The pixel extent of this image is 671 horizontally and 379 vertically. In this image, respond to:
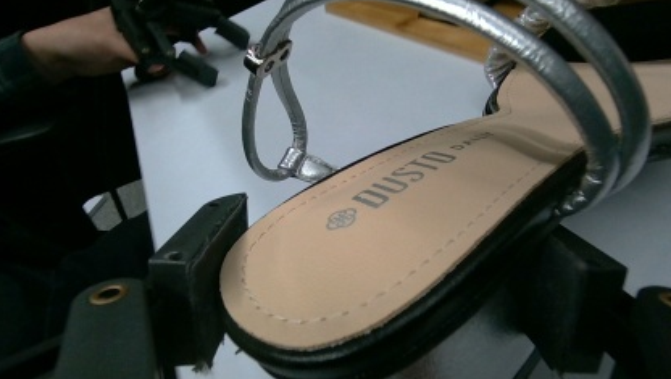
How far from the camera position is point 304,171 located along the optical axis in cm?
18.1

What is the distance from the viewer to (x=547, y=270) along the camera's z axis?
7.3cm

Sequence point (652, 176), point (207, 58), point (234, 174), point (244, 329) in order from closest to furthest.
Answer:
point (244, 329)
point (652, 176)
point (234, 174)
point (207, 58)

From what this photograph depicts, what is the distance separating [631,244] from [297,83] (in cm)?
26.6

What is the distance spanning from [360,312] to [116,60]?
44.3 cm

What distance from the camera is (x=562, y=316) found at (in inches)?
2.68

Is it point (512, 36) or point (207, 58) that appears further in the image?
point (207, 58)

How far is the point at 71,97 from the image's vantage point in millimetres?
410

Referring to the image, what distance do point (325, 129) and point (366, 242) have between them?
7.69 inches

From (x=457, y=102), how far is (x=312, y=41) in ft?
0.671

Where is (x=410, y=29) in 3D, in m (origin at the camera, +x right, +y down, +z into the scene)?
(0.066, -0.142, 0.311)

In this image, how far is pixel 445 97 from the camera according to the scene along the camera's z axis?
9.47 inches

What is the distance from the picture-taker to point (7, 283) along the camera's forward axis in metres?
0.284

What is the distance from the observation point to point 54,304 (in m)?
0.293

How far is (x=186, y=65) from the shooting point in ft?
1.172

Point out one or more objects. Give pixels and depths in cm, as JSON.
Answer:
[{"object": "sandal", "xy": [394, 239], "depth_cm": 6.8}]

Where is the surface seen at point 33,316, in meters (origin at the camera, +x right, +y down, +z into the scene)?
(-0.239, 0.101, 0.273)

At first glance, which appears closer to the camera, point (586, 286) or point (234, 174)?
point (586, 286)
